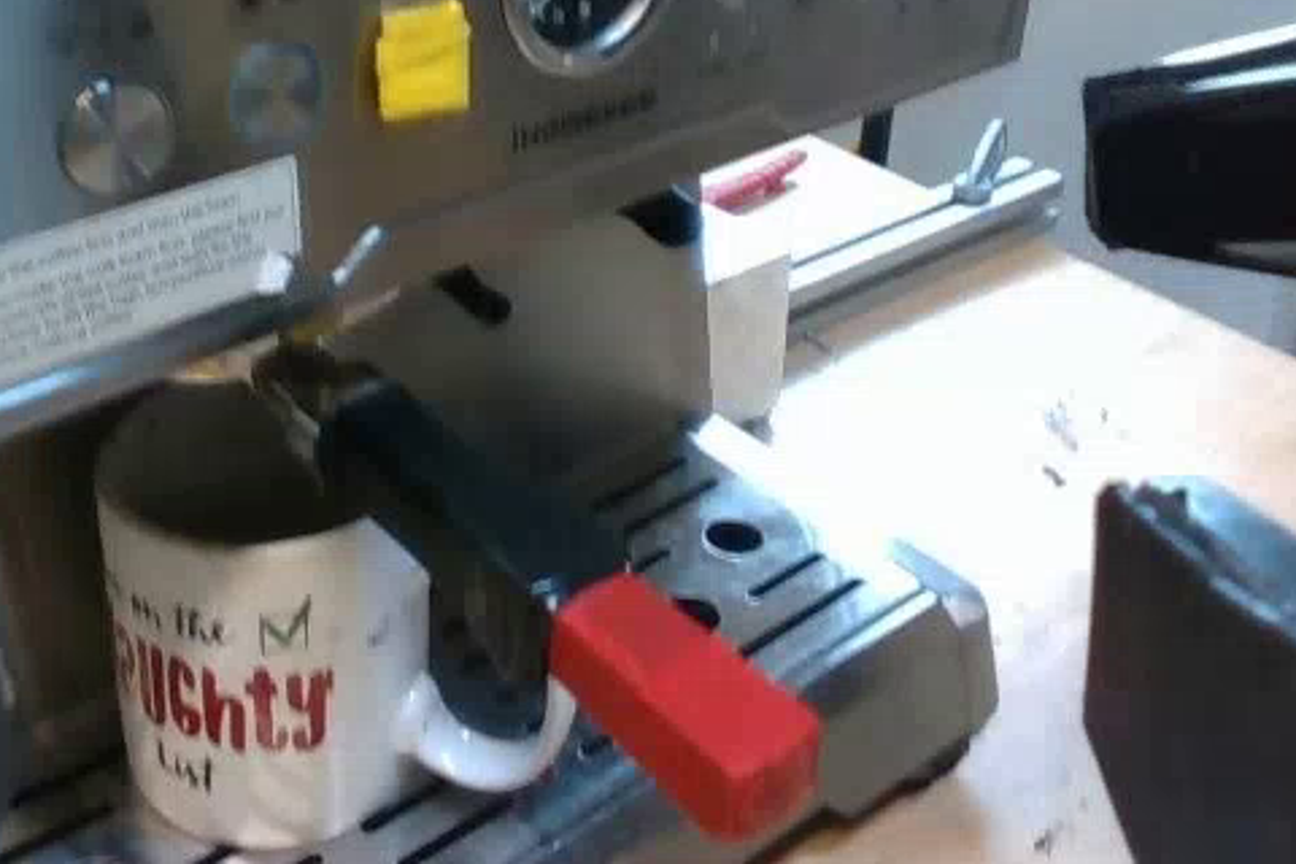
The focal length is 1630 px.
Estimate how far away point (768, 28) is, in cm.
36.0
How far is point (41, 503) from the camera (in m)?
0.417
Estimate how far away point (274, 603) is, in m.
0.371
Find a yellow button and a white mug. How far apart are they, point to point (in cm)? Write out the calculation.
Yellow button: pixel (419, 47), depth ≈ 29.3 cm
White mug: pixel (282, 703), depth ≈ 38.7 cm
Gap across the image ≈ 14.8 cm
Depth gap = 38.7 − 29.3 = 9.4 cm
Distance = √(gap across the image² + depth gap²) = √(14.8² + 9.4²) = 17.5 cm
